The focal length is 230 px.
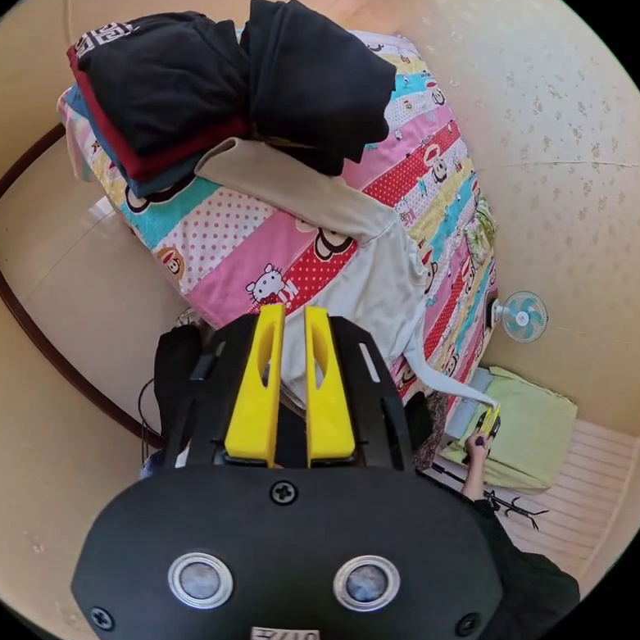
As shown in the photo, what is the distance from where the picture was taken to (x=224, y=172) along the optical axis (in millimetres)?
324

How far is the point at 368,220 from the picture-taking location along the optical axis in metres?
0.560

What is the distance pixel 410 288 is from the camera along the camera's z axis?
726 millimetres

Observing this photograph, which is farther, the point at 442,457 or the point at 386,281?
the point at 442,457

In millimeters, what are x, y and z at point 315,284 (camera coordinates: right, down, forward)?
(-10, -78, 507)

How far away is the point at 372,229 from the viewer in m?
0.573

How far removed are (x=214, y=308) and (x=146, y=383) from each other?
2.421 feet

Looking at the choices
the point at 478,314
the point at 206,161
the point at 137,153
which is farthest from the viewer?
the point at 478,314

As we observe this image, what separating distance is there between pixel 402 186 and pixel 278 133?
50.6 centimetres

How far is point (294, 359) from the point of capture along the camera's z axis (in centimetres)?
48.0

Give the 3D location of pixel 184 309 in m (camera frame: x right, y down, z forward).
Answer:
(-0.544, -0.041, 0.828)

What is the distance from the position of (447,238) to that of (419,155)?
1.195 feet

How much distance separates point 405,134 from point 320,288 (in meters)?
0.672

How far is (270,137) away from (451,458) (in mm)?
2790

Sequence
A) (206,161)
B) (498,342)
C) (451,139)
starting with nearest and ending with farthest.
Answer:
(206,161), (451,139), (498,342)

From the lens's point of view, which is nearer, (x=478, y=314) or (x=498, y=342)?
(x=478, y=314)

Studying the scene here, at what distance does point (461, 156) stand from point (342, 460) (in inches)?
56.84

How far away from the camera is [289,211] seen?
44.0 centimetres

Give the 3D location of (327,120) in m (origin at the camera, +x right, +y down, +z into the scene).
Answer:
(0.019, -0.290, 0.261)

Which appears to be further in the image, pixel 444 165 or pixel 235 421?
pixel 444 165

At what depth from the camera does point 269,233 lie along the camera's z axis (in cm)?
42.4

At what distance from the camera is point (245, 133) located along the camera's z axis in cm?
28.4

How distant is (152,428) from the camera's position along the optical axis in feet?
2.715
